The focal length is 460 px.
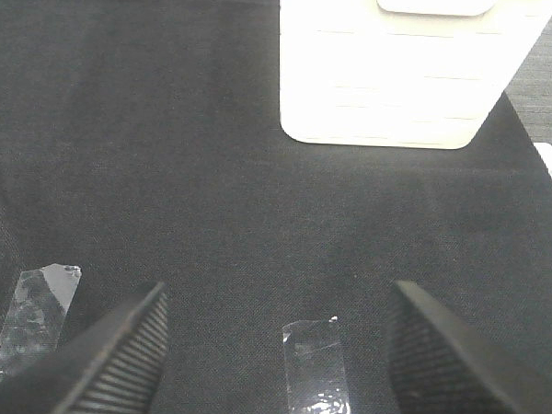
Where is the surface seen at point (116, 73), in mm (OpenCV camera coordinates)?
(-188, -158, 543)

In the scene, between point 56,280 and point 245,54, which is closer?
point 56,280

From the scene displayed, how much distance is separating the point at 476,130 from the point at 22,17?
0.577m

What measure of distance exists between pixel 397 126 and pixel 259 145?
0.463ft

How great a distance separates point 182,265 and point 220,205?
0.229 feet

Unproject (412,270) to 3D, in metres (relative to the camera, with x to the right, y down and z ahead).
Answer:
(0.117, 0.054, 0.398)

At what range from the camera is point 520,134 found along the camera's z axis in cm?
50.5

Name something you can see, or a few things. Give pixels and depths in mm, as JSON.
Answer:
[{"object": "white bin", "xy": [396, 93], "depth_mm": 421}]

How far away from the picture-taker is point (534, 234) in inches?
16.76

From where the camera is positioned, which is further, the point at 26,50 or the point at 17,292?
the point at 26,50

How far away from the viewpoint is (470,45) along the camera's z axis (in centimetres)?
37.7

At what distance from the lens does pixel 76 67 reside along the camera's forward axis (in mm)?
546

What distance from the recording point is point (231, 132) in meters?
0.491

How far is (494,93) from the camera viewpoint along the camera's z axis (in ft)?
1.377

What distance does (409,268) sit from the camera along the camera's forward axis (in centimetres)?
39.9

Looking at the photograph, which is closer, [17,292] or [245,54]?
[17,292]

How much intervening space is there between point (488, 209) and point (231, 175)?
9.78 inches

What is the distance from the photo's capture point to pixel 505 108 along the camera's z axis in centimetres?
53.1
